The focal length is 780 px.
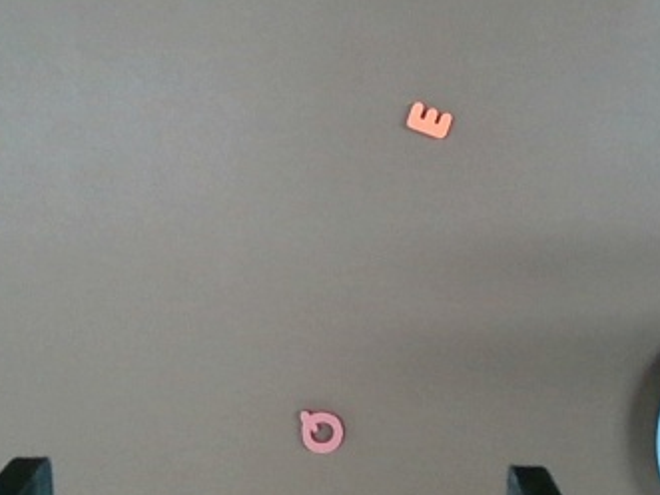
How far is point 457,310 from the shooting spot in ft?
2.03

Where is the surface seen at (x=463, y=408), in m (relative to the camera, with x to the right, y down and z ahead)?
(0.107, 0.128, 0.626)

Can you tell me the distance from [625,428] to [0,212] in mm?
527

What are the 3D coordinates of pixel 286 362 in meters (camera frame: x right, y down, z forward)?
(-0.035, 0.091, 0.621)

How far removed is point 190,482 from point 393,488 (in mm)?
163

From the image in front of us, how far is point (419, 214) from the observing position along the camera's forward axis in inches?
24.05

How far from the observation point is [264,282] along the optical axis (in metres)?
0.61

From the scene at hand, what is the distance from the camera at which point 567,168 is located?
0.61 meters

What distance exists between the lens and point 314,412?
623mm

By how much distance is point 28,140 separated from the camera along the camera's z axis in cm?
60.2

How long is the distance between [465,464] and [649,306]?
0.636ft

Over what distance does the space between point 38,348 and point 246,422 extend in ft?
0.57

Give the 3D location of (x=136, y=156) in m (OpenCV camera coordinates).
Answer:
(-0.152, -0.072, 0.604)

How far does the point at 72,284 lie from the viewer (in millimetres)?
613

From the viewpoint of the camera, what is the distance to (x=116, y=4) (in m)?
0.59

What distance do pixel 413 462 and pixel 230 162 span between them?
28.0 cm

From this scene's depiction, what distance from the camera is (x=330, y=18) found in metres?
0.60

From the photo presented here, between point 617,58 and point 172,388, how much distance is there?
438 millimetres
